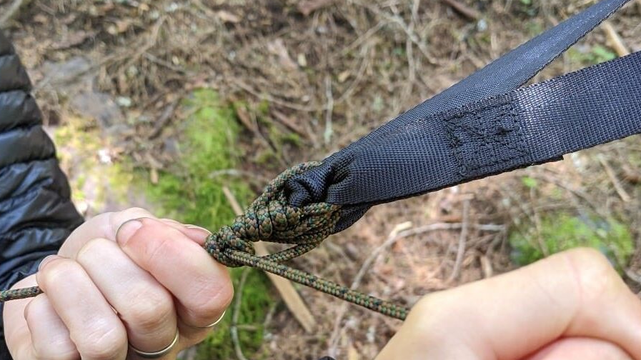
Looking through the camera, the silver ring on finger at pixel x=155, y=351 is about 0.431 m away.
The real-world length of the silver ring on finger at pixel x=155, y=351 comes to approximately 0.022 m.
